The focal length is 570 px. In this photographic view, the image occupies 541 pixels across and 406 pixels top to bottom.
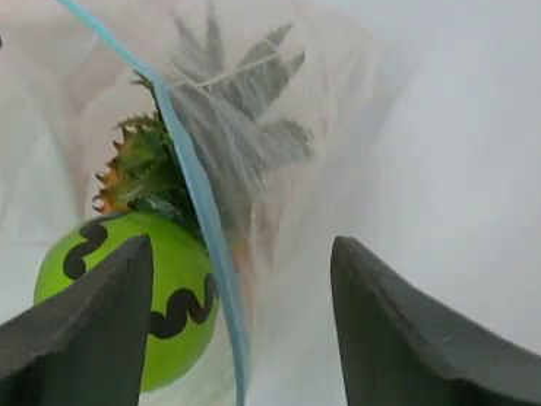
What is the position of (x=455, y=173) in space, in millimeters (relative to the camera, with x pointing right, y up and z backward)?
(129, 20, -411)

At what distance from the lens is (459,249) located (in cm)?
38.7

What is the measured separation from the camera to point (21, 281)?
41.7 centimetres

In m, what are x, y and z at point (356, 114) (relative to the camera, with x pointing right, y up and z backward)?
(0.064, 0.066, -0.443)

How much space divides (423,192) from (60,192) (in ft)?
0.879

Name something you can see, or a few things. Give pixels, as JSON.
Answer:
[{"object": "green round fruit", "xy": [179, 265]}]

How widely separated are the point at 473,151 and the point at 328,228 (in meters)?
0.117

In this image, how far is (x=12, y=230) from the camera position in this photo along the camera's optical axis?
43.0 centimetres

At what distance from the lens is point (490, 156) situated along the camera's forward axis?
1.354 feet

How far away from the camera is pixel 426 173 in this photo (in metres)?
0.414

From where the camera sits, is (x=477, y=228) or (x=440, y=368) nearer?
(x=440, y=368)

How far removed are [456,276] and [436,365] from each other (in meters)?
0.323

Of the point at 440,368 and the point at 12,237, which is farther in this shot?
the point at 12,237

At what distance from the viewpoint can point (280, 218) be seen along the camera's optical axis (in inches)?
15.88

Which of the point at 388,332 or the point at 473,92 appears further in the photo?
the point at 473,92

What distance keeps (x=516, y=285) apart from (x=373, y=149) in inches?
5.35

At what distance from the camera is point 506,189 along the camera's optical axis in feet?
1.316

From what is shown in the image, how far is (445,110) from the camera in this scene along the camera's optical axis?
43.4cm
